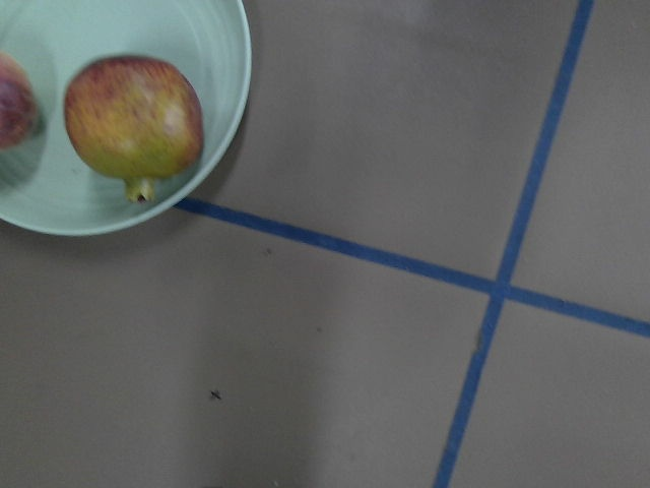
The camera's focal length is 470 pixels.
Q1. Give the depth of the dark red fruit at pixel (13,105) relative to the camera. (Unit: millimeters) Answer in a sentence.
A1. It's roughly 292 mm from the lens.

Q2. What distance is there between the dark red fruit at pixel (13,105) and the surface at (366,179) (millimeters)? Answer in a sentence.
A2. My estimate is 228 mm.

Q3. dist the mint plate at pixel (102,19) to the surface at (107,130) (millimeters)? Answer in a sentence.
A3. They're about 118 mm apart.

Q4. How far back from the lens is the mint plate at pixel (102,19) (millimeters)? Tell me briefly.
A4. Somewhere near 322 mm.

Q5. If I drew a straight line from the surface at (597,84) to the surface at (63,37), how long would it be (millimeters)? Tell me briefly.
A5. Somewhere around 365 mm.

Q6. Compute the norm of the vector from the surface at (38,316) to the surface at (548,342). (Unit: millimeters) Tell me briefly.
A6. 355 mm

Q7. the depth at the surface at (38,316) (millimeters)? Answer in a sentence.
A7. The depth is 333 mm.

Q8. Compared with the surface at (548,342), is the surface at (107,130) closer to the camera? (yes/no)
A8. Yes

